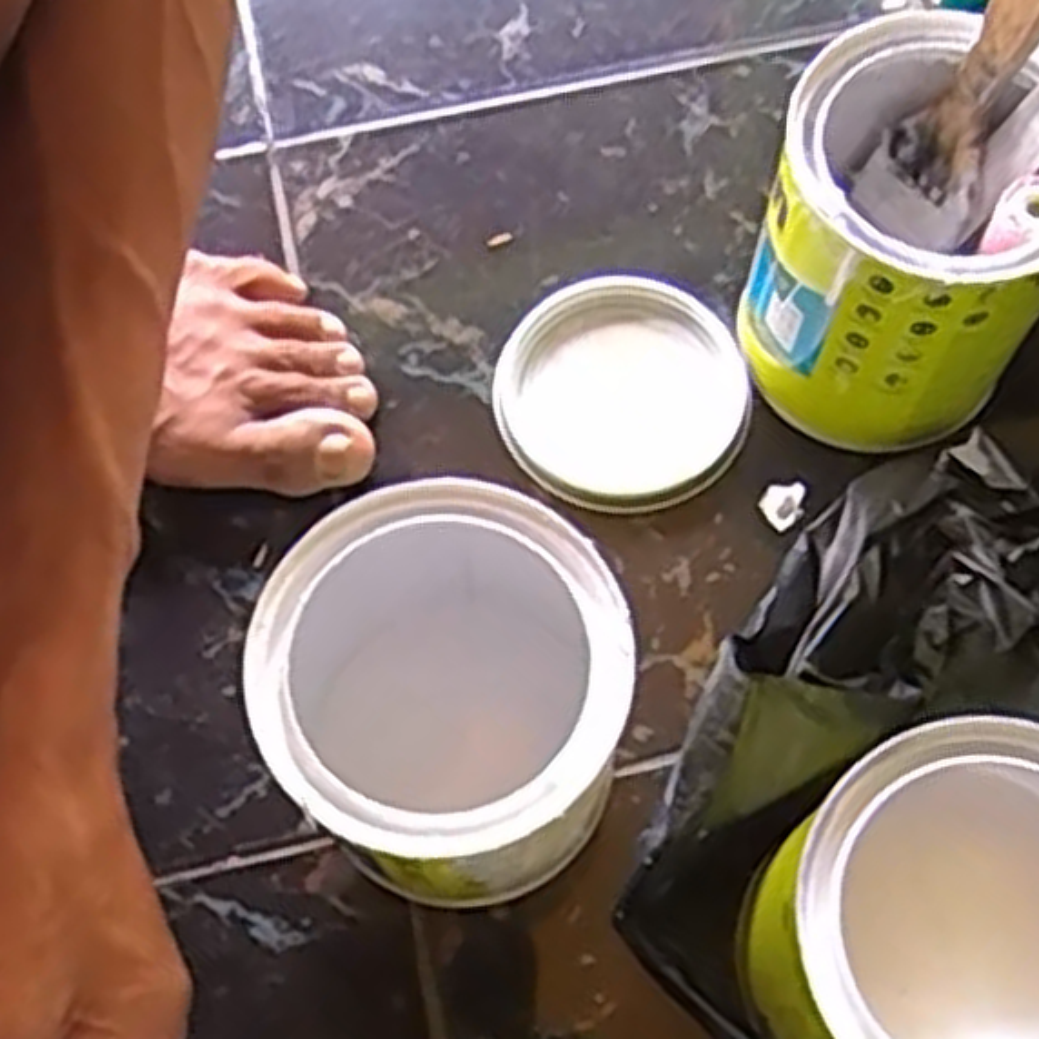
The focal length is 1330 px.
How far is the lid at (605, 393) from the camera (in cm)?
52.9
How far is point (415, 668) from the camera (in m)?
0.369
